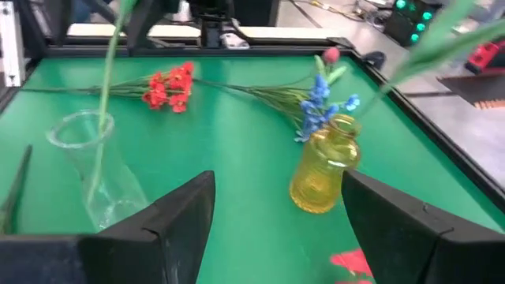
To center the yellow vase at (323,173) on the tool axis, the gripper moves 69 mm right and 77 mm down.
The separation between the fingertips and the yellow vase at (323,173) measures 184 mm.
